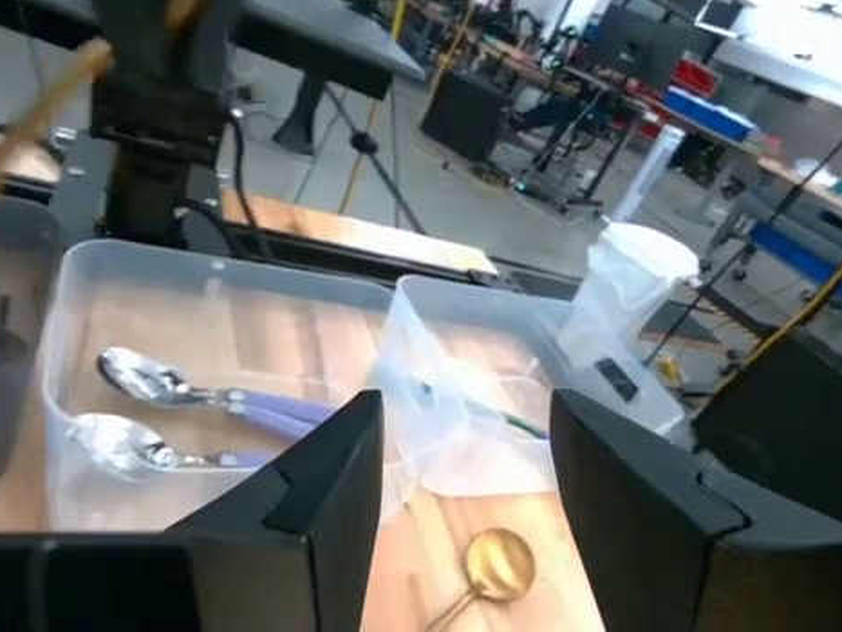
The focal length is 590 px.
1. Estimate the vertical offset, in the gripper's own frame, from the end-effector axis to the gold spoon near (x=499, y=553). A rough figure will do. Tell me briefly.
19 cm down in the wrist view.
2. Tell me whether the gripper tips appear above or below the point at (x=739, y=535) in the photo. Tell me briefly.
The gripper tips appear above the point at (x=739, y=535) in the photo.
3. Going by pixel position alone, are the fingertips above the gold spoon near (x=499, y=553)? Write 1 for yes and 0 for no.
1.
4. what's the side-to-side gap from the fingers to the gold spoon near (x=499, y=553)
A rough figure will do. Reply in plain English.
3 cm to the right to line up with the gold spoon near (x=499, y=553).
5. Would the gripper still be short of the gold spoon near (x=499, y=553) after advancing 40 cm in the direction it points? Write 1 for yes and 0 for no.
0
